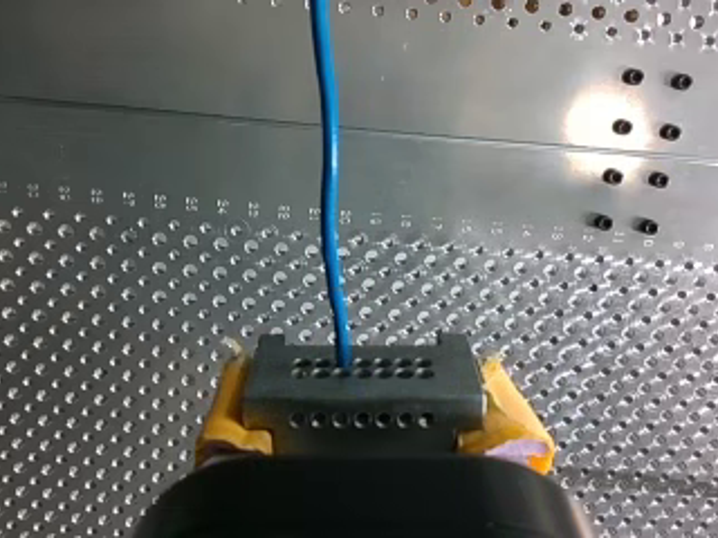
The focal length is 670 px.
What's the distance from my viewpoint to the spot at x=537, y=191? No need to be exact.
Answer:
438 millimeters
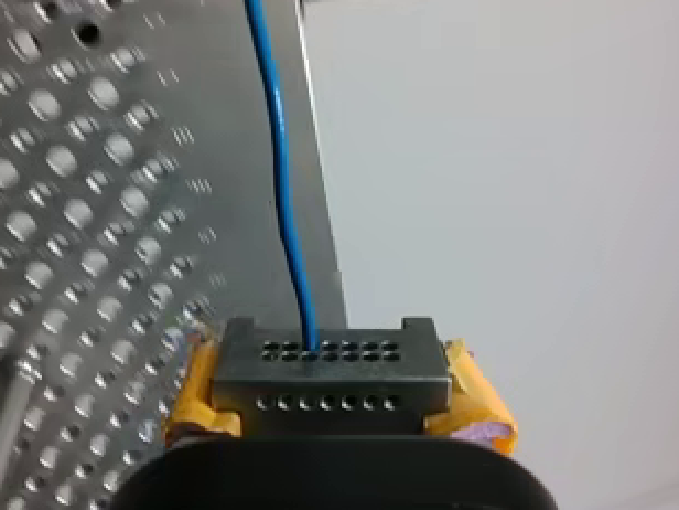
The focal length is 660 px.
What's the distance from my viewpoint to the spot at x=120, y=87? No need to be exact.
Answer:
228 millimeters
